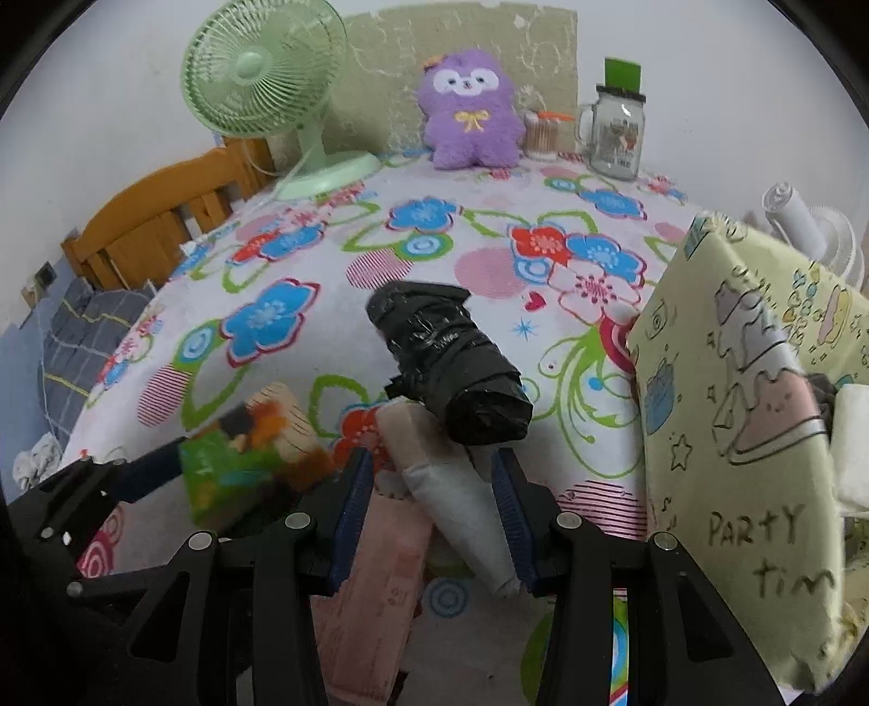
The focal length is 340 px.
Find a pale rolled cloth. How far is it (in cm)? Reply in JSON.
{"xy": [462, 489], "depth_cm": 12.1}
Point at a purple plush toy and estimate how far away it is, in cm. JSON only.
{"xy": [469, 111], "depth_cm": 33.7}
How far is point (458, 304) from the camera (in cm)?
17.2
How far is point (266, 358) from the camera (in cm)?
20.1
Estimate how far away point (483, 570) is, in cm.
10.2
